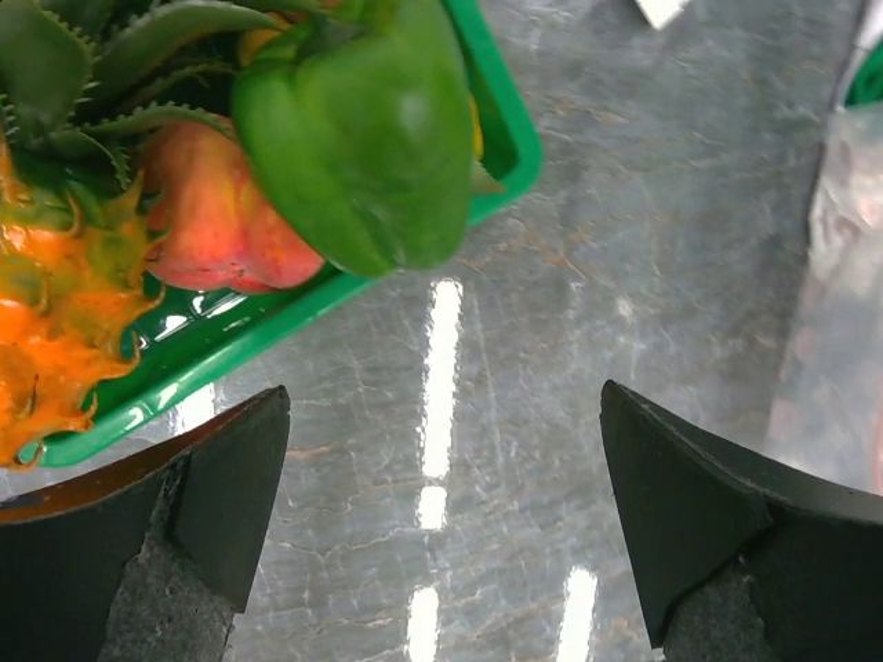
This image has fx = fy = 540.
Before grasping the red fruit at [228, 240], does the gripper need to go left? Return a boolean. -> True
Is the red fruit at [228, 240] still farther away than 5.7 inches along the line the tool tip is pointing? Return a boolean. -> False
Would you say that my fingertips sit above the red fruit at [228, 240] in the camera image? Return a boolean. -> False
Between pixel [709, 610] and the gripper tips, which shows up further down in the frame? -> Pixel [709, 610]
